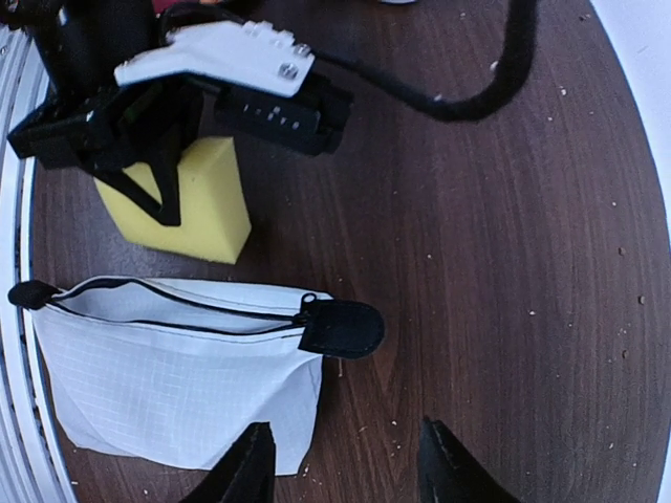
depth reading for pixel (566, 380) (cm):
27.8
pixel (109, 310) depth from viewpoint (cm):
19.0
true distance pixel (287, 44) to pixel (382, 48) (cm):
19.2
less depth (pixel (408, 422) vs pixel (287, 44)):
pixel (287, 44)
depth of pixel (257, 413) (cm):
16.1
